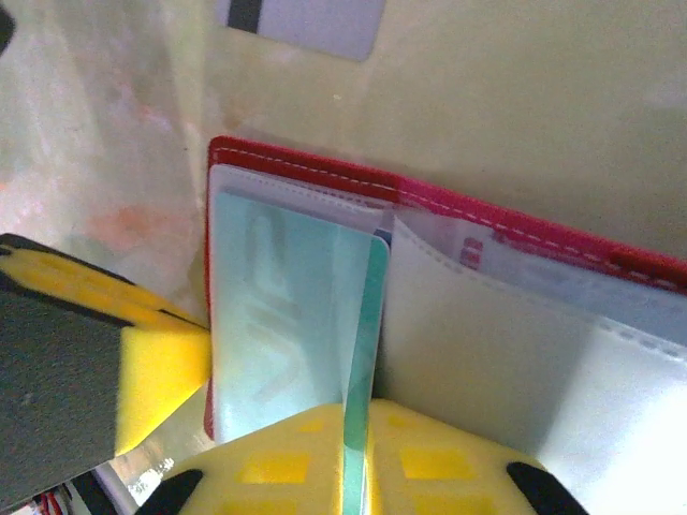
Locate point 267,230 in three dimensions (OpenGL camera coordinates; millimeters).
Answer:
(-19, 7, -102)

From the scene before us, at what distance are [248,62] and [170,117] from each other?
1.62 inches

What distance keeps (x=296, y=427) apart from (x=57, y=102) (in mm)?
192

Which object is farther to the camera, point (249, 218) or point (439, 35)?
point (249, 218)

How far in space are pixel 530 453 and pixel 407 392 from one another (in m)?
0.025

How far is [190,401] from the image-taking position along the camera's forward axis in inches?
6.33

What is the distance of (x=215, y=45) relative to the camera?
0.116 metres

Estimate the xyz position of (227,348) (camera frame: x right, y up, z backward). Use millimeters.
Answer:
(-35, -26, -122)

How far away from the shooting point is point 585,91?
0.217 ft

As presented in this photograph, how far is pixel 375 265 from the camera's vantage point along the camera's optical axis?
0.284ft

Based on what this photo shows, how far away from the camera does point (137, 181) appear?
0.155 m

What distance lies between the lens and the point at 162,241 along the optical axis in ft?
0.499

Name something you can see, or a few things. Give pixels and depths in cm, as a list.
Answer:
- grey card [306,16]: 9.6 cm
- worktop [515,97]: 7.3 cm
- red card holder [322,161]: 9.8 cm
- teal credit card [365,343]: 9.1 cm

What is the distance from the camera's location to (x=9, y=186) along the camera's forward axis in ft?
0.815

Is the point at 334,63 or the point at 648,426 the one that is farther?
the point at 334,63

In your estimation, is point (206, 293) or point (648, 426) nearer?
point (648, 426)

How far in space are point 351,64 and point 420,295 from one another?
0.052 m

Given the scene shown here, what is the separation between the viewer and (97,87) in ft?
0.531
